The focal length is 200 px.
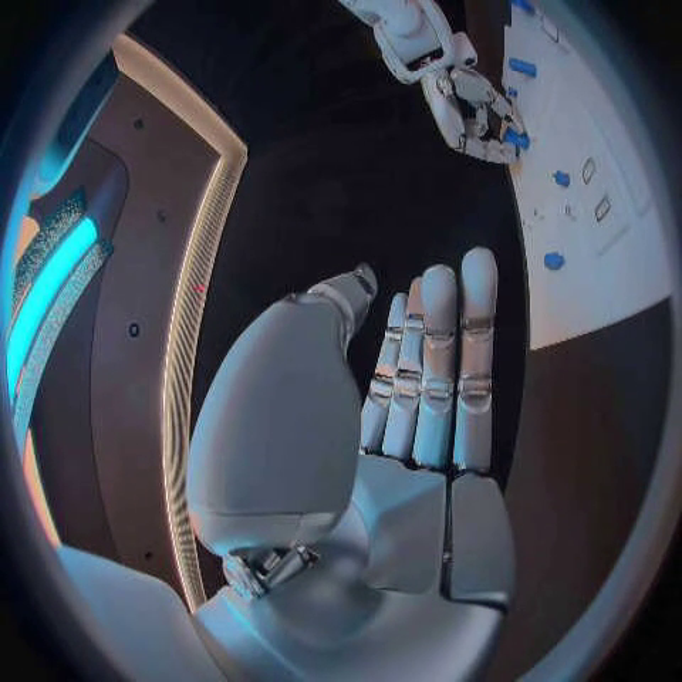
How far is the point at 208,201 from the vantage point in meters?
1.28

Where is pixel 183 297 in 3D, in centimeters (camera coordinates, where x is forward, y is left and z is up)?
(111.2, 119.4, 24.7)

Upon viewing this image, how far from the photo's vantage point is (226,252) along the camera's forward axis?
126.3cm

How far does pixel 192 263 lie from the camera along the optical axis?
117.5 centimetres

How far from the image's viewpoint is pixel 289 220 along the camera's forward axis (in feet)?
3.21

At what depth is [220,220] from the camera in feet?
4.40

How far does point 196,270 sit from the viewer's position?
1.20 m

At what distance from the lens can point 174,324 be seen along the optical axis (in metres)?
1.04

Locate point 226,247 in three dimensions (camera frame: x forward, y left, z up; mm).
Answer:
(1269, 926, 572)

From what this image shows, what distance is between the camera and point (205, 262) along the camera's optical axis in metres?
1.26

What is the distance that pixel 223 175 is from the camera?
1.40 metres
